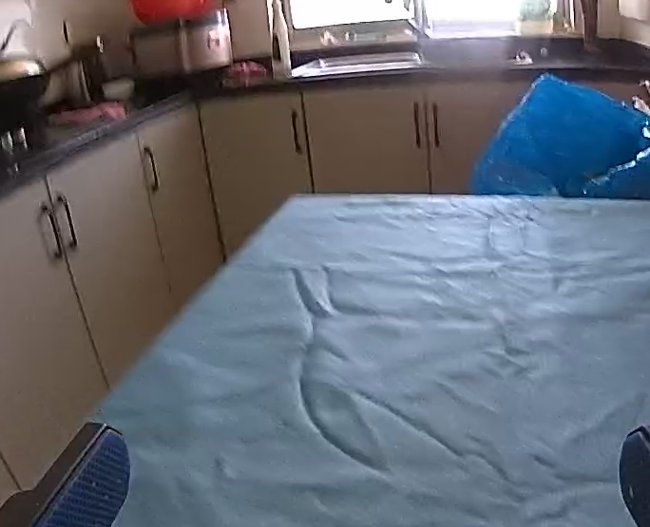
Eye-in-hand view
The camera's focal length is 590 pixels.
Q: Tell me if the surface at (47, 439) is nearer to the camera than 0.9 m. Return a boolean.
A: False
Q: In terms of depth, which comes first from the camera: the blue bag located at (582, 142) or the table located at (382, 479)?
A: The closer one is the table.
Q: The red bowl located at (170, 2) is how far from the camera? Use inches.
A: Depth: 77.4 in.
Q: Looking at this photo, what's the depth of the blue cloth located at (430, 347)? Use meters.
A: 0.470 m or so.
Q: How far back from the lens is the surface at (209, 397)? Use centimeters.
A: Its depth is about 43.4 cm.
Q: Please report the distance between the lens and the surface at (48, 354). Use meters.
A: It's about 1.171 m away.
